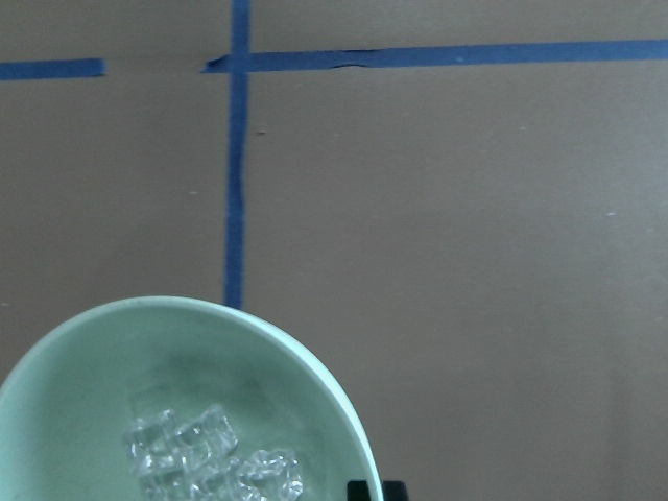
depth from camera for pixel (x=125, y=185)
Answer in millimetres.
244 mm
How far off is pixel (x=296, y=121) from whoever took this picture? Answer in millimetres.
242 mm
Tell me the distance between pixel (x=296, y=121) and pixel (x=501, y=103). Answer in millimetres.
102 mm
How far apart are pixel (x=164, y=235) and pixel (x=125, y=185) in real space, point to point? Answer in millimetres.
32 mm
what depth is pixel (x=505, y=363) at
Answer in millimetres.
234 mm
Tell me how far into the scene pixel (x=78, y=51) sits, measured from the camera. Answer in millimetres.
247 mm
